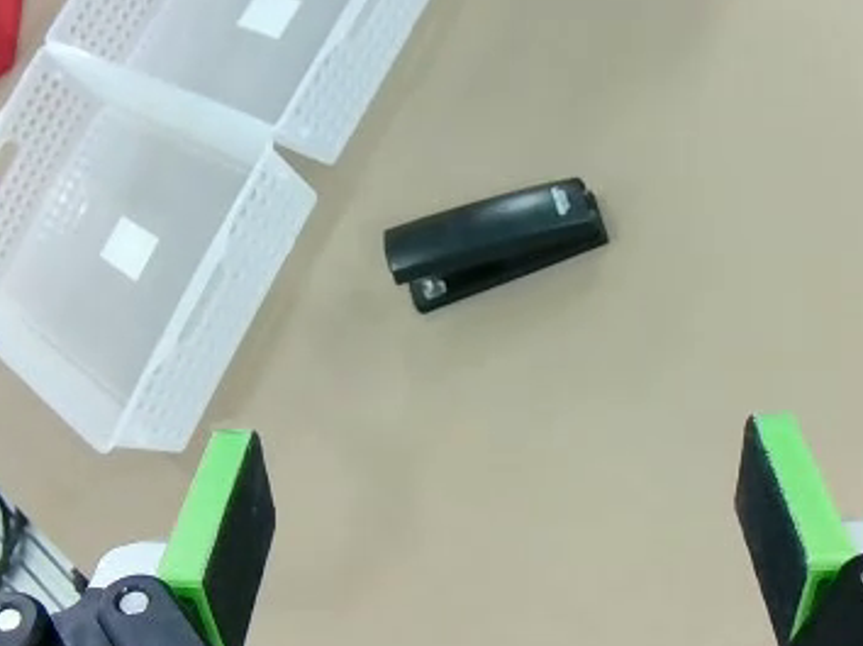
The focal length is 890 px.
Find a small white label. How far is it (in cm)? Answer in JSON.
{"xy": [271, 10], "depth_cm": 66.1}
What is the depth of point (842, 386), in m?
0.410
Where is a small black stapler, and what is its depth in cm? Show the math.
Location: (454, 254)
Edge pixels: (392, 275), (598, 207)
Apparent size = √((598 - 392)² + (275 - 207)²) = 217 px
Actual size ≈ 11.5 cm
Distance from the camera = focal length × actual size / apparent size = 890 × 11.5 / 217 = 47.2 cm
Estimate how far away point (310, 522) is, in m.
0.486
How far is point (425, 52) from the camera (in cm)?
59.0
